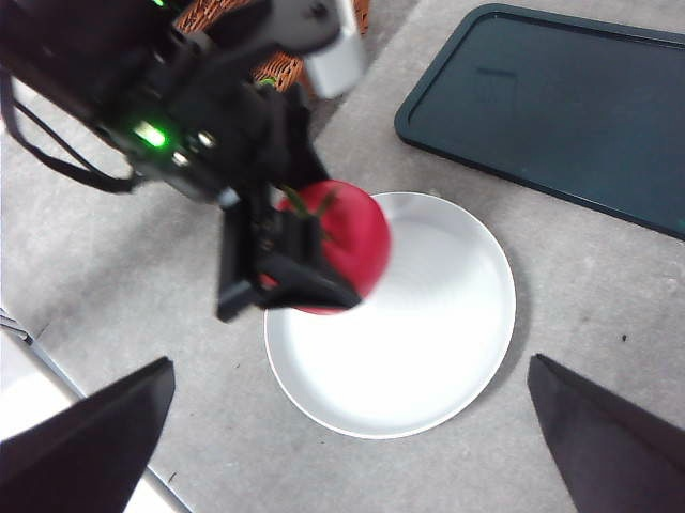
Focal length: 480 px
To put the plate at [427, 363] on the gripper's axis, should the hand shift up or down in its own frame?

down

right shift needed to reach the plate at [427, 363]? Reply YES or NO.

YES

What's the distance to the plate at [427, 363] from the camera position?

33.3 cm

